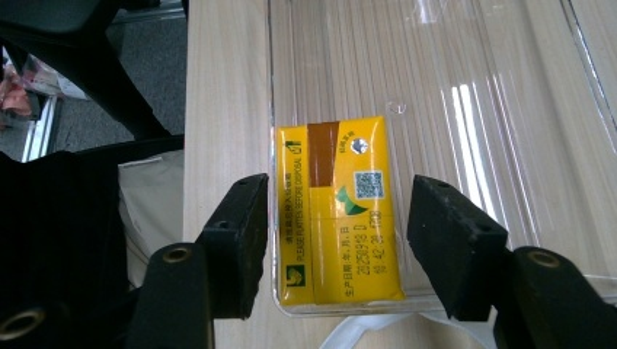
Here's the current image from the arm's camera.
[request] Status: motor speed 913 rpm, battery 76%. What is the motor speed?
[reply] 913 rpm
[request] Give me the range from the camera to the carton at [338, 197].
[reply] 0.106 metres or so.
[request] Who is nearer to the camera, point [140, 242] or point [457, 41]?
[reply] Point [457, 41], I think.
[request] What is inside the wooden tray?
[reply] The tray is clear plastic; a drink carton.
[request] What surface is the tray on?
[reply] It is on a light wood-grain table.
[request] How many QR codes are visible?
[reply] There is one QR code.
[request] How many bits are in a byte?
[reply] Eight
